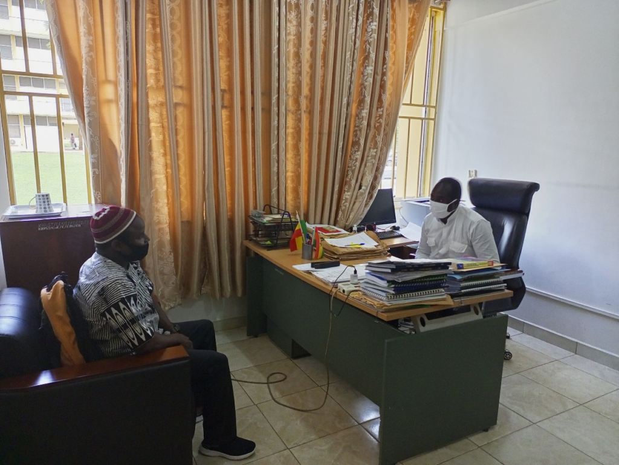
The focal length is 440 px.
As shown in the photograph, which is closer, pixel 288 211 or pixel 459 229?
pixel 459 229

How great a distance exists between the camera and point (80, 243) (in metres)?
2.19

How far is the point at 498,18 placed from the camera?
3.39 m

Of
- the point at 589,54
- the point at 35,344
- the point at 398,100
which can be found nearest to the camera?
the point at 35,344

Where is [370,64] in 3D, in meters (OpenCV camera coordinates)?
(0.46, -1.26, 3.29)

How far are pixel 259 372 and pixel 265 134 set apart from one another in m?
1.59

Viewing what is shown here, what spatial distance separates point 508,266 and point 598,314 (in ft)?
2.34

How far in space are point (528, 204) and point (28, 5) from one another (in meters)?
3.11

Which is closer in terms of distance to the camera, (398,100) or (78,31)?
(78,31)

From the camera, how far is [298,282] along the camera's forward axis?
2.57 m

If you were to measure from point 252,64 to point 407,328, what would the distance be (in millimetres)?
2029

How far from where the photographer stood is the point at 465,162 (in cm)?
378

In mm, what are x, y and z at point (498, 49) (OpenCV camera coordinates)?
(1470, -1421, 3414)

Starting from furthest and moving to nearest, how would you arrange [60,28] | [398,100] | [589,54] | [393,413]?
[398,100] > [589,54] > [60,28] > [393,413]

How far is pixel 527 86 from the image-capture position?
3217mm

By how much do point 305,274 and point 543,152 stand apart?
2039 mm

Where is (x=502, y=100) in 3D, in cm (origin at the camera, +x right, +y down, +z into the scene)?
(150, -103, 341)

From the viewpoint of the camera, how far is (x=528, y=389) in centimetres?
252

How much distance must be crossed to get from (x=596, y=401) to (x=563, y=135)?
1697 mm

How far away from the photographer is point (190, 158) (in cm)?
284

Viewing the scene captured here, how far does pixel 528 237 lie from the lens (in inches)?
128

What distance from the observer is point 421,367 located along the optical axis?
71.9 inches

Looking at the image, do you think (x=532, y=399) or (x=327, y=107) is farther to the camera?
(x=327, y=107)
